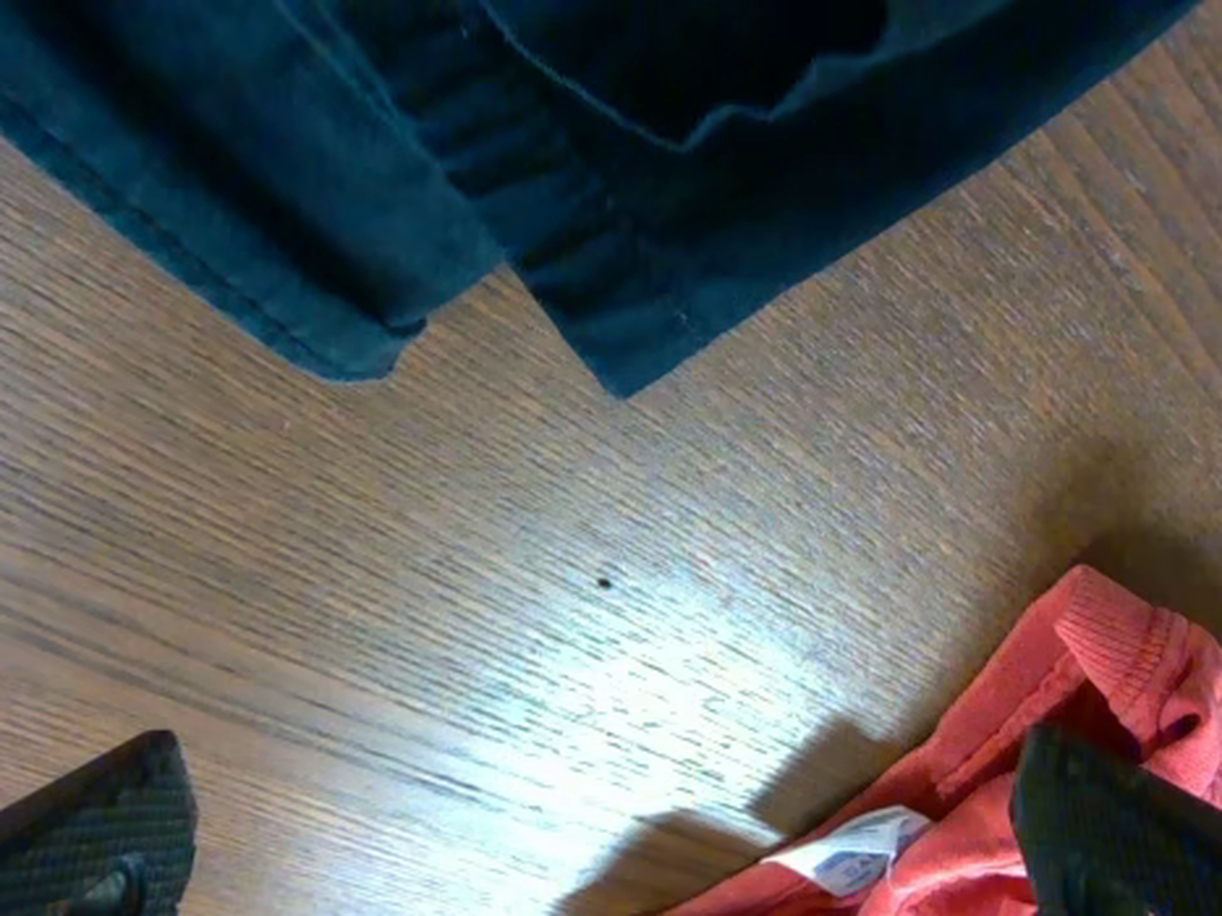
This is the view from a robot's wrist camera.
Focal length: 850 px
Query: What distance separates the small white label from the camera?
Result: 0.203 meters
Query: The length of the small white label is what?
Result: 0.033 meters
